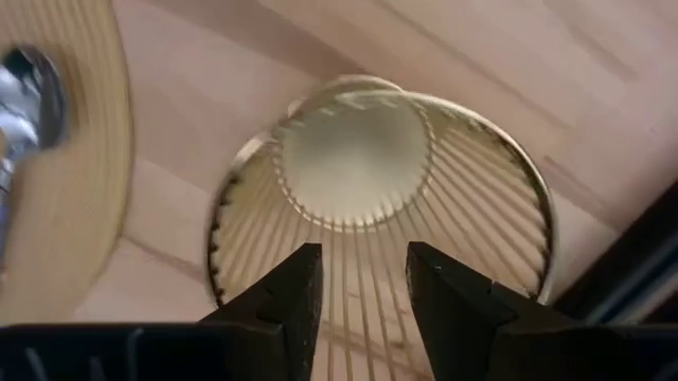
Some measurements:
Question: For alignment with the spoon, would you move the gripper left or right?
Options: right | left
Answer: left

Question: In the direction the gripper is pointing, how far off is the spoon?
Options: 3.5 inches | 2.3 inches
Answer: 2.3 inches

